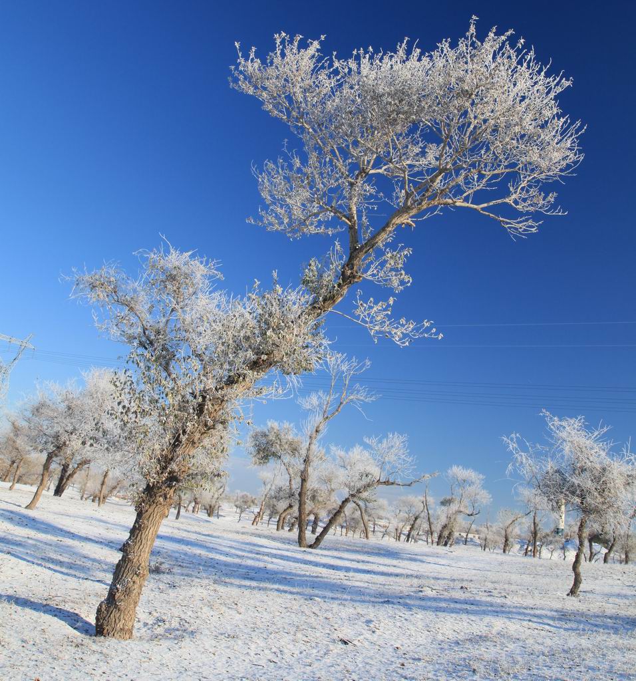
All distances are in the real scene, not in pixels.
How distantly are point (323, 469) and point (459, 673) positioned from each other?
4194 centimetres

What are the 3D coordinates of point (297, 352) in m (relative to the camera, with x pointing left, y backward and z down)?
(0.43, -9.30, 0.26)

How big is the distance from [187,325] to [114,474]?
36162 mm

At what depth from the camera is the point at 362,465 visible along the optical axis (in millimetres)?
41156

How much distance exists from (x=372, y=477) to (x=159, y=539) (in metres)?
15.2

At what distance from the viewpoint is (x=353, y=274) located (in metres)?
9.49

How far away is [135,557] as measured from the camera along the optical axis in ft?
26.5

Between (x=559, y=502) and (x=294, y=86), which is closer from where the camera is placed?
(x=294, y=86)

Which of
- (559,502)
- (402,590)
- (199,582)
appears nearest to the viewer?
(199,582)

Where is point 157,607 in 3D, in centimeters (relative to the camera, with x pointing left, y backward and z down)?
(378, -1021, 628)

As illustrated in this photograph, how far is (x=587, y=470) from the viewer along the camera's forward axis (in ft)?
61.2

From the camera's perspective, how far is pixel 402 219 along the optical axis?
375 inches

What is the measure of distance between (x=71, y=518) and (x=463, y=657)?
23.4 m

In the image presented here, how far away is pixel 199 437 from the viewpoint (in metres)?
8.53

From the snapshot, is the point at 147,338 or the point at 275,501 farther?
the point at 275,501

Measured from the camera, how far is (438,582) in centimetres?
1955

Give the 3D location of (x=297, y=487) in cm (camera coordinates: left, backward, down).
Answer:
(233, -4822, 1636)

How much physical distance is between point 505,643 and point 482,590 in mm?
8207

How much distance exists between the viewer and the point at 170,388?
8.85 meters

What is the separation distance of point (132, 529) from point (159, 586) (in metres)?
4.91

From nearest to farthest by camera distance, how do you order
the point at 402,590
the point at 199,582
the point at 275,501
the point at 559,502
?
1. the point at 199,582
2. the point at 402,590
3. the point at 559,502
4. the point at 275,501

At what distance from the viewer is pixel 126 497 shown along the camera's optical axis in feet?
34.4

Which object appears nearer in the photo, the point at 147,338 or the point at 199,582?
the point at 147,338
